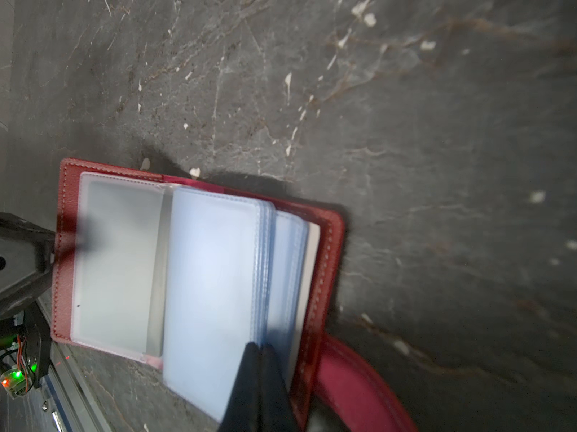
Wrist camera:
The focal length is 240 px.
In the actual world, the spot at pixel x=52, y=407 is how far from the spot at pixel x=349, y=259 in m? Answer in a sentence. The distance of the spot at pixel x=52, y=407 from the spot at pixel x=349, y=259 is about 0.363 m.
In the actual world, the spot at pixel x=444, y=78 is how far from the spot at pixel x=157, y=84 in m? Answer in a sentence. The distance of the spot at pixel x=444, y=78 from the spot at pixel x=157, y=84 is about 0.151 m.
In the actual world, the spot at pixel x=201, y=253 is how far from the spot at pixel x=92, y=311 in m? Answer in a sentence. The distance of the spot at pixel x=201, y=253 from the spot at pixel x=92, y=311 is about 0.076 m.
